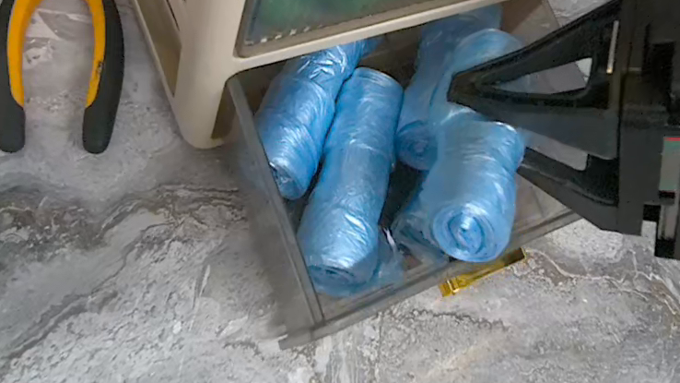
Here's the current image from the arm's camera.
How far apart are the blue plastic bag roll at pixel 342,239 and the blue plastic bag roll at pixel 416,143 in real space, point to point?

From the blue plastic bag roll at pixel 342,239 to the blue plastic bag roll at pixel 416,143 it is 0.065 metres.

